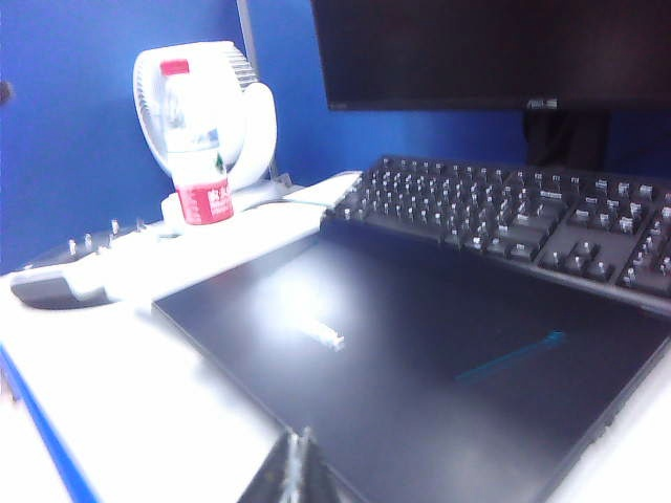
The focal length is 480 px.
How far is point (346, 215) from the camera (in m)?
0.595
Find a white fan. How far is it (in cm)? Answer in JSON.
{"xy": [241, 102], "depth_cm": 75.1}
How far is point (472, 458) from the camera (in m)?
0.235
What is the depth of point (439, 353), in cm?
31.1
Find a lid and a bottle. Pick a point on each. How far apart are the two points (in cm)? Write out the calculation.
Lid: at (171, 67), depth ~ 53.5 cm
Bottle: at (187, 119), depth ~ 54.4 cm
Offset in the image plane ~ 5.8 cm
Depth offset = 54.4 - 53.5 = 0.9 cm
Straight-line distance = sqrt(offset in the image plane**2 + depth offset**2) = sqrt(5.8**2 + 0.9**2) = 5.9 cm
